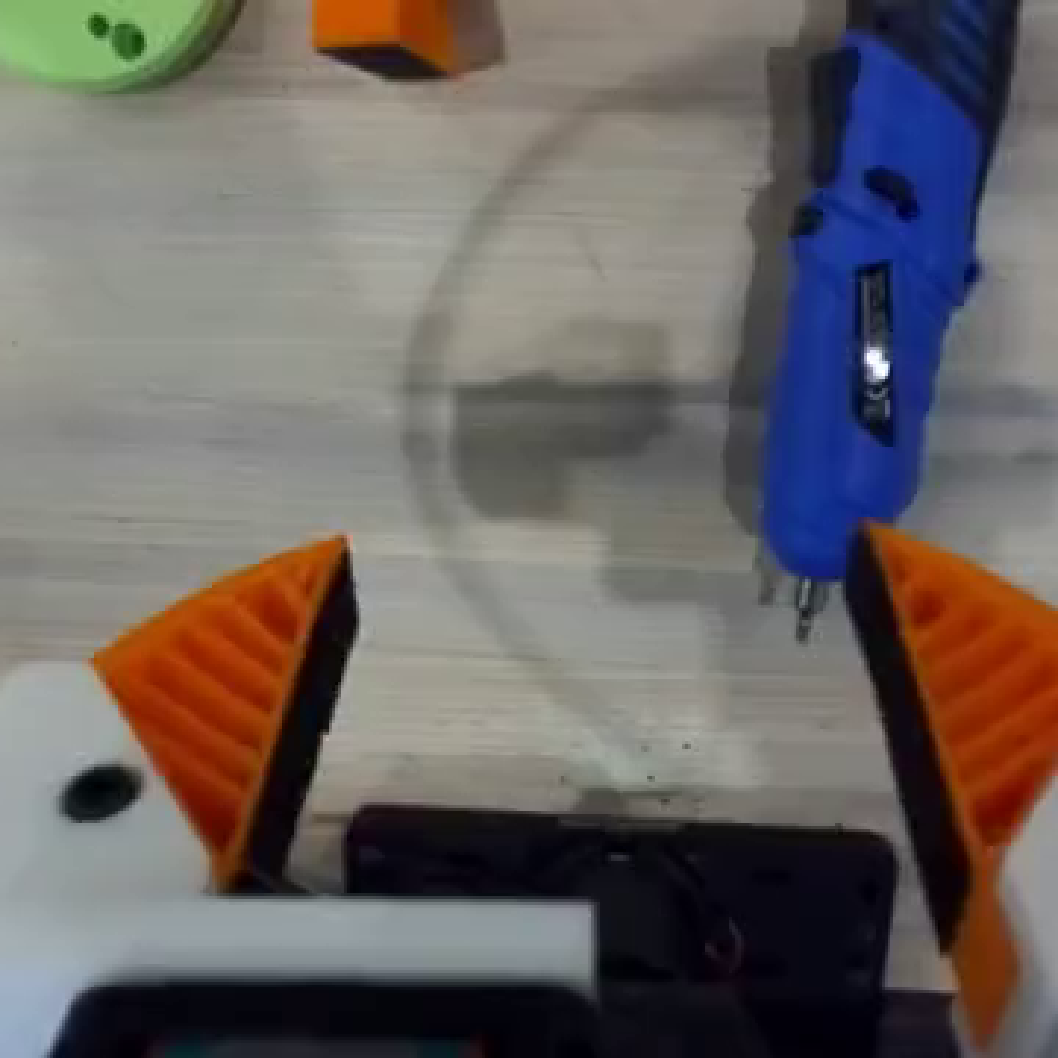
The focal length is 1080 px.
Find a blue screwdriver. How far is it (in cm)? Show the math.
Pixel: (912, 74)
Edges: (786, 303), (947, 325)
Size in pixels = √((947 - 786)² + (325 - 303)²) = 162 px
Physical size ≈ 4.5 cm
Distance = focal length · physical size / size in pixels = 1080 · 4.5 / 162 = 30.0 cm
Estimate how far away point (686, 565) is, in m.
0.364
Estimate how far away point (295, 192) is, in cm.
33.3
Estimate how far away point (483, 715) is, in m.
0.385
